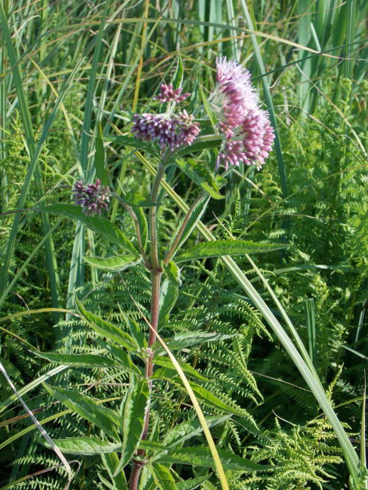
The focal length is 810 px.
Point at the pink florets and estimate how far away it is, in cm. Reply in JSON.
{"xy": [240, 117], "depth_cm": 51.5}
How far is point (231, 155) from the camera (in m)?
0.516
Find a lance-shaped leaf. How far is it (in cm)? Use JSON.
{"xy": [208, 459], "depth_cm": 53.9}
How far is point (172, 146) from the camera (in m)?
0.503
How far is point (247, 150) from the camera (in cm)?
52.6
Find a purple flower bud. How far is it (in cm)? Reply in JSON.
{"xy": [91, 197], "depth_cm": 53.6}
